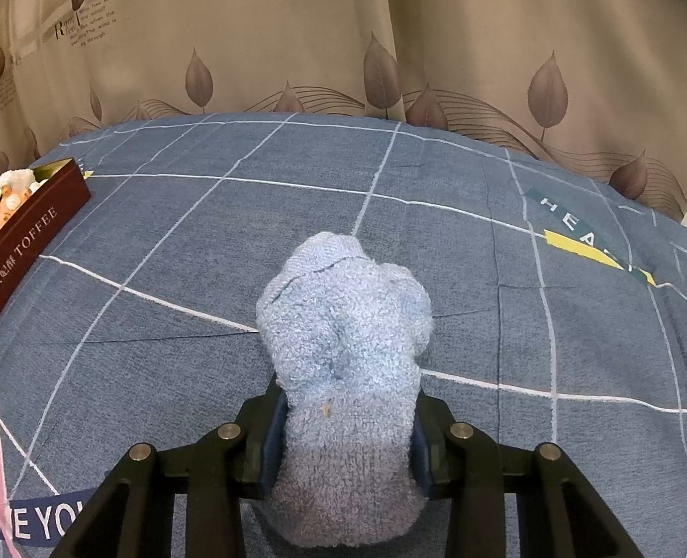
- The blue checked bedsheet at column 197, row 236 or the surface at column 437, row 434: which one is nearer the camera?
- the surface at column 437, row 434
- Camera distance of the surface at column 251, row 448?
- 67 mm
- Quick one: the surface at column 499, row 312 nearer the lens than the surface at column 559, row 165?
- yes
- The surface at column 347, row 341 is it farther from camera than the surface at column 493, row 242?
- no
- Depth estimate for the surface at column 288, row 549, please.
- 75 mm
